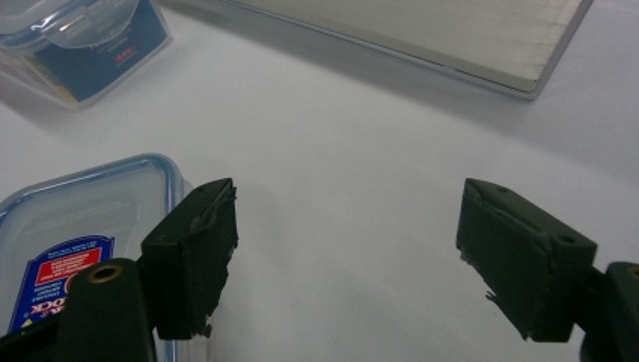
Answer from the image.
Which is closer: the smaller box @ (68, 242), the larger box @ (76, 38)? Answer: the smaller box
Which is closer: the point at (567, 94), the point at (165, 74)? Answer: the point at (567, 94)
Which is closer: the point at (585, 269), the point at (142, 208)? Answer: the point at (585, 269)
